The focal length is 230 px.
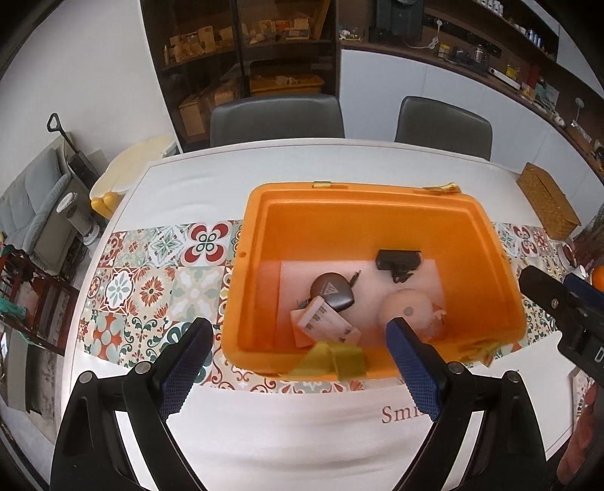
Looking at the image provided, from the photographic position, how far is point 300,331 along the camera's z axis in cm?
27.0

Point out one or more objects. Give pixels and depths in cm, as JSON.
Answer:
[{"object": "pale round toy", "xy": [408, 308], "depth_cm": 25.4}, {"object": "labelled packet", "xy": [325, 321], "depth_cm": 27.1}, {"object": "yellow strap", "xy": [334, 359], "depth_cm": 14.2}, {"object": "patterned runner", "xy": [151, 287], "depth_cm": 35.1}, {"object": "orange plastic bin", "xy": [261, 212], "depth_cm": 24.4}, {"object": "black webcam", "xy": [397, 261], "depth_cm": 31.1}]

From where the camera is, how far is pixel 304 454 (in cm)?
21.3

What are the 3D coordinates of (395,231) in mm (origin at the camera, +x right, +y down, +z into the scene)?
(127, -34, 288)

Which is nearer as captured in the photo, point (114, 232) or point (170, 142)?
point (114, 232)

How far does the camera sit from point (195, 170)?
53.3 cm

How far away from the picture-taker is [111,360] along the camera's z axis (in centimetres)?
27.2

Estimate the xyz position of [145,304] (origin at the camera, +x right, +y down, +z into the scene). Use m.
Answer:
(-0.266, 0.083, 0.332)

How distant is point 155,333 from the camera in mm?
305

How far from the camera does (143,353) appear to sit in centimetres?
28.6

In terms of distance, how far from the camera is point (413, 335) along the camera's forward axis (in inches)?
3.59

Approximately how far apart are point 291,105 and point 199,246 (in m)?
0.446

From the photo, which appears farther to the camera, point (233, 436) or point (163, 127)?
point (163, 127)

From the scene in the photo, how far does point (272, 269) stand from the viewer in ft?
0.935

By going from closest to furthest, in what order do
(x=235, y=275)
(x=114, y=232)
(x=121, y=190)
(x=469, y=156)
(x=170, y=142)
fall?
(x=235, y=275)
(x=114, y=232)
(x=469, y=156)
(x=121, y=190)
(x=170, y=142)

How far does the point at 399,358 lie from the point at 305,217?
20.8 cm

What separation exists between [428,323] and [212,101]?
134.6cm

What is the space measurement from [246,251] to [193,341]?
0.123 m
